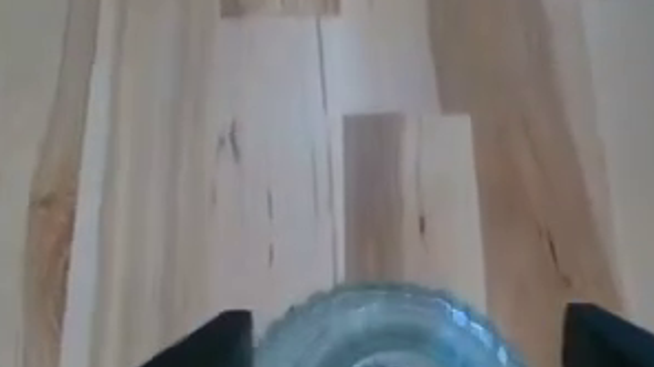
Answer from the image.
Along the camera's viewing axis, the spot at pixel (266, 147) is 24 cm out.
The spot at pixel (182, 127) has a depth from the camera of 25 cm.
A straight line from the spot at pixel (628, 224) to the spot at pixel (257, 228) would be 12 cm long.
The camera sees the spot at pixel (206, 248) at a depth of 23 cm.
